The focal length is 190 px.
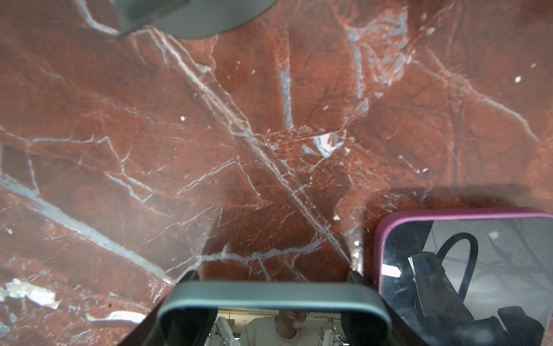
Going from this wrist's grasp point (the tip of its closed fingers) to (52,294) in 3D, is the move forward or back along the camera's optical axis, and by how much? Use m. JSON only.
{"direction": "forward", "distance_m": 0.018}

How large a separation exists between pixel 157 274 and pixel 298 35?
0.424 feet

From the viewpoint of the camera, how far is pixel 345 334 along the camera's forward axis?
0.093m

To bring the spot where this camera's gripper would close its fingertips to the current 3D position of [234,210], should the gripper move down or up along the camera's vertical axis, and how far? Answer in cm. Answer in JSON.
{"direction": "up", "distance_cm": 3.4}

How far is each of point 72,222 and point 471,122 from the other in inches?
7.71

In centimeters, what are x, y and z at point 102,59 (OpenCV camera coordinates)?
(-7.8, -4.7, 8.7)

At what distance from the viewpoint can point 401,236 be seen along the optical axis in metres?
0.081

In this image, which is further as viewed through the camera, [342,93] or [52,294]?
[52,294]

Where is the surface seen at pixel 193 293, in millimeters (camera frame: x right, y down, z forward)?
(-28, 38, 65)

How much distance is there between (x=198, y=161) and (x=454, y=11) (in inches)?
4.69

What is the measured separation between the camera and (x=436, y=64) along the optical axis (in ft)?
0.256

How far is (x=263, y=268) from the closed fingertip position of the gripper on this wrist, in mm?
9

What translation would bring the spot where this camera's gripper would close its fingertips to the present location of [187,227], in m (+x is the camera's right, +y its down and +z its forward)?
(-0.044, -0.025, 0.004)

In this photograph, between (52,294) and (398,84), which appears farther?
(52,294)

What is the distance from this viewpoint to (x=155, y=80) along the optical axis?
87 millimetres

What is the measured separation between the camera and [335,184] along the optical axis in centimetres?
8.9

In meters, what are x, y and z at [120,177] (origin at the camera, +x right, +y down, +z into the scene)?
(-0.077, 0.002, 0.096)

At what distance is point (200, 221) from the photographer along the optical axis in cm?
9.7

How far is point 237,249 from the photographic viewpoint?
0.324ft

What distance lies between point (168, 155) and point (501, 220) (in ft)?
0.478

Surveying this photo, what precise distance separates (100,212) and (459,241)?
0.556ft

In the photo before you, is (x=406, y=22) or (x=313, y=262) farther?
(x=313, y=262)

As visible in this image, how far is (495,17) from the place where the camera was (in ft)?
0.242

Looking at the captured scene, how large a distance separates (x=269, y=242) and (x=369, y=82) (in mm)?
81

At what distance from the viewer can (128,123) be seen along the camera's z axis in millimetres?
91
